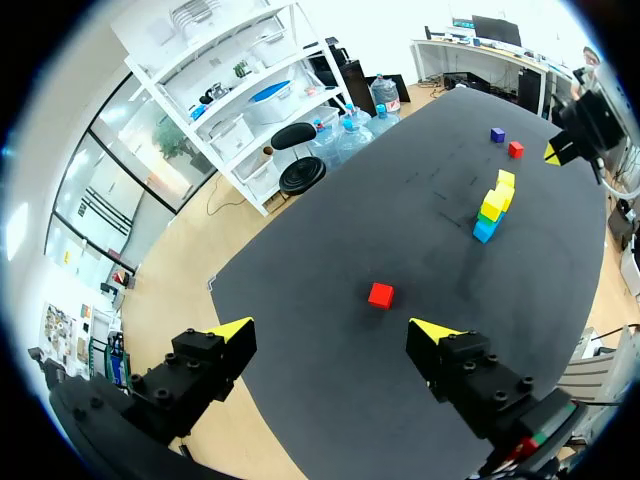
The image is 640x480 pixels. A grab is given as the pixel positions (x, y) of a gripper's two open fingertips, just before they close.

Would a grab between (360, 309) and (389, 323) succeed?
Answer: No

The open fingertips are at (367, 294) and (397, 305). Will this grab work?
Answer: Yes

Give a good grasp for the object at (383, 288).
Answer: [[367, 294], [398, 302]]

